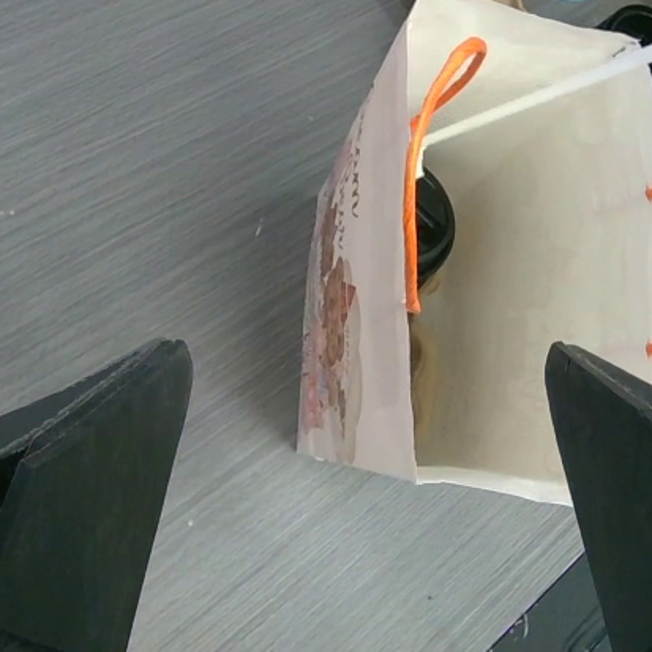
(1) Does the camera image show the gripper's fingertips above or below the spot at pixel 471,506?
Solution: above
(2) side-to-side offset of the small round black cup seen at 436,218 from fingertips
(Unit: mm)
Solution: right: 43 millimetres
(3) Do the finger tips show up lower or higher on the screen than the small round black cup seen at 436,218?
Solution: lower
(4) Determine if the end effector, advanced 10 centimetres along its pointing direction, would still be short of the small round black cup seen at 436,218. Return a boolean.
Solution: true
